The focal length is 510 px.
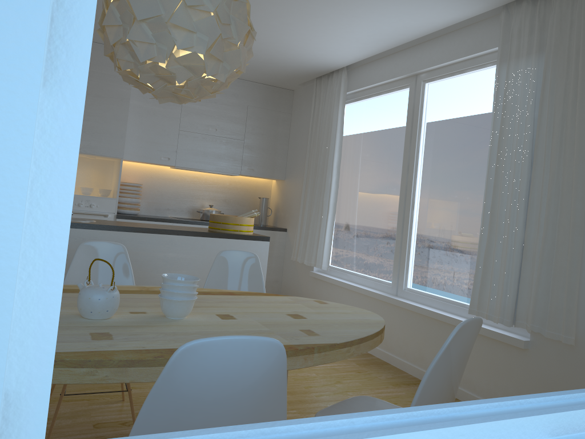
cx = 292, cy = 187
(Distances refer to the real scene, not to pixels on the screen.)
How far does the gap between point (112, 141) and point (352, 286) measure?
288 centimetres

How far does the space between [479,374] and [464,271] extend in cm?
71

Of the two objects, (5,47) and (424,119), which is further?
(424,119)

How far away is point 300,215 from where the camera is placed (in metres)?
5.77

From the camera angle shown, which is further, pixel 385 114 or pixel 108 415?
pixel 385 114

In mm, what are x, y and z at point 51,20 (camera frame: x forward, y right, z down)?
(342, -163, -113)

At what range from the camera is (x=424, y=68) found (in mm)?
4224

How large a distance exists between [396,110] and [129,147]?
291 cm

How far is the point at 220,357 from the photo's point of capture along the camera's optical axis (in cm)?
110

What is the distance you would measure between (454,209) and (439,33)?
1434 mm

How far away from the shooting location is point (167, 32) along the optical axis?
1841 millimetres

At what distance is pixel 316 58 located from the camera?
5001mm

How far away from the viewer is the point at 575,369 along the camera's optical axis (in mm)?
2796

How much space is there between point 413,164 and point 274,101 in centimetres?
255

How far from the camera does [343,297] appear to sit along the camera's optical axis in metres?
4.94

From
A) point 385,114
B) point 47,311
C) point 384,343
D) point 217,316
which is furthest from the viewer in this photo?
point 385,114

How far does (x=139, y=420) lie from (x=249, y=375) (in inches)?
10.0

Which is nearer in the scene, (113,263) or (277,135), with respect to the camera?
(113,263)

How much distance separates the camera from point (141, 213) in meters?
6.01

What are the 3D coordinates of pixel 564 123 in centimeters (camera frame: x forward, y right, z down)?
(296, 159, -38)

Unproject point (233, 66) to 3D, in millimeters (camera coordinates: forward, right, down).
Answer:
(2040, -239, -488)

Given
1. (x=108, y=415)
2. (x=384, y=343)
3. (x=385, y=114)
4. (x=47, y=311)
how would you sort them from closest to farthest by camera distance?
(x=47, y=311) < (x=108, y=415) < (x=384, y=343) < (x=385, y=114)

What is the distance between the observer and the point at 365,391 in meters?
3.46
